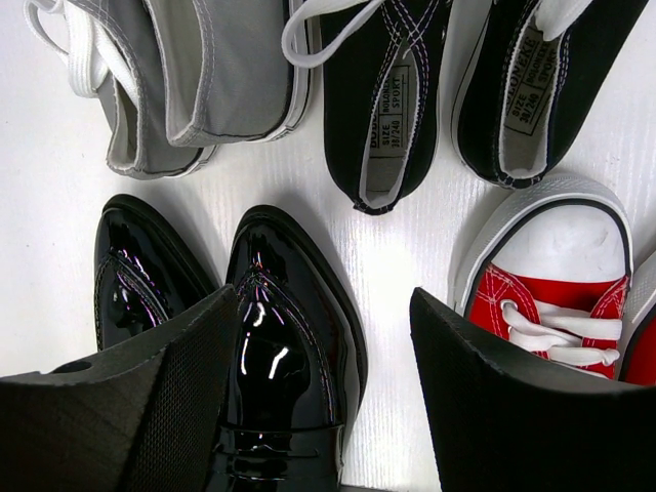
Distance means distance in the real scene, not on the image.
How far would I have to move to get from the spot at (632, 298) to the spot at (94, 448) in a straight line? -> 0.267 metres
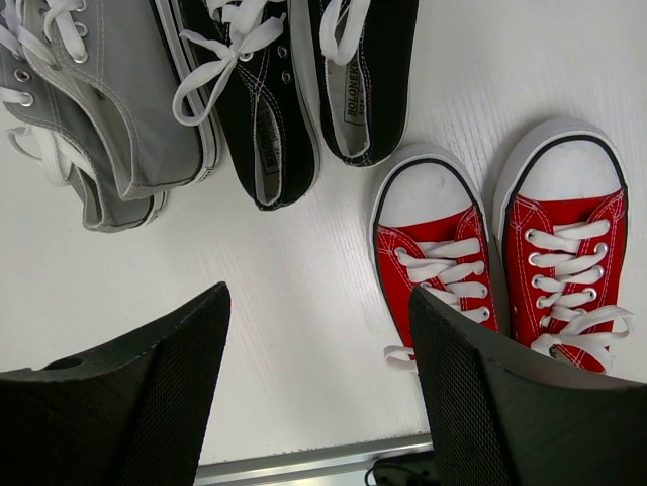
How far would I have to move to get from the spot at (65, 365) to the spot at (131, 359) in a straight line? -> 0.012 metres
